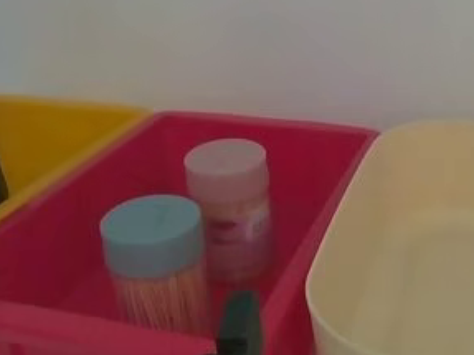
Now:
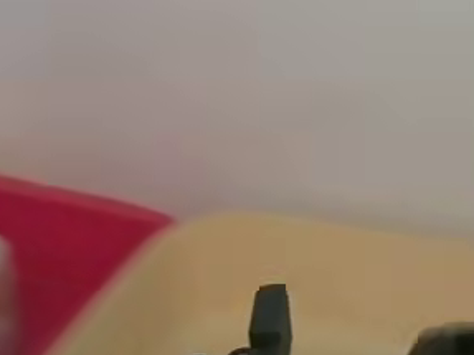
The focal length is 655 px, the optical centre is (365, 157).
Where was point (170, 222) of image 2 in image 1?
[376, 133]
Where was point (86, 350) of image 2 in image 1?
[348, 216]
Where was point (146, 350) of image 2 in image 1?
[372, 236]
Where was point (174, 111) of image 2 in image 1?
[353, 53]
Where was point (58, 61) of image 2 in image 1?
[251, 21]
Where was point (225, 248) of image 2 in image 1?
[421, 153]
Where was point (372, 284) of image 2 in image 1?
out of view
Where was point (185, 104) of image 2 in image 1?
[363, 45]
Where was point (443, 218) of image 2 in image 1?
out of view
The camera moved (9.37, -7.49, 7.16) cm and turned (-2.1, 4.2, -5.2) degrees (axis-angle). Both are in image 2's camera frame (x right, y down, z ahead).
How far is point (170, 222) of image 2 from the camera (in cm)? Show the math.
Match in image 1: (376, 133)
Lens distortion: small
With the camera's turn undone = (376, 133) rotated by (2.1, -4.2, 5.2) degrees = (331, 108)
Disparity in x = 331 - 170 = 161 px
Pixels from centre = 331 - 365 = -34 px
Depth = (focal length * move right - pixels from centre * move ahead) / disparity = (655 * 9.37 - (-34) * 7.16) / 161 = (6137.35 - (-243.44)) / 161 = 6380.79 / 161 = 39.6 cm
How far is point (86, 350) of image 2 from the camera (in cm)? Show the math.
Match in image 1: (348, 216)
Lens distortion: small
With the camera's turn undone = (348, 216) rotated by (2.1, -4.2, 5.2) degrees = (296, 188)
Disparity in x = 296 - 86 = 210 px
Pixels from centre = 296 - 365 = -69 px
Depth = (focal length * move right - pixels from centre * move ahead) / disparity = (655 * 9.37 - (-69) * 7.16) / 210 = (6137.35 - (-494.04)) / 210 = 6631.39 / 210 = 31.6 cm
